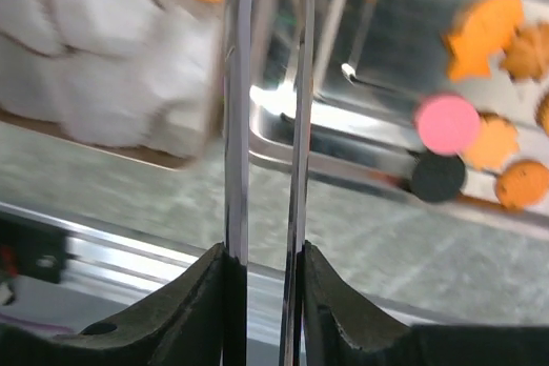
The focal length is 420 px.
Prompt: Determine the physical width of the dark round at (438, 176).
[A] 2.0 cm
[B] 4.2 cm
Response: B

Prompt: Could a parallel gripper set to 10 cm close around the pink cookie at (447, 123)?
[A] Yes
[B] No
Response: A

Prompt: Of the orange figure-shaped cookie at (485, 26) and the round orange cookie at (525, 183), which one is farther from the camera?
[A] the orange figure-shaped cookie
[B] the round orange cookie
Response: B

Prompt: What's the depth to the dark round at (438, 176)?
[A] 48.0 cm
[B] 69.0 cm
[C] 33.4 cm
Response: C

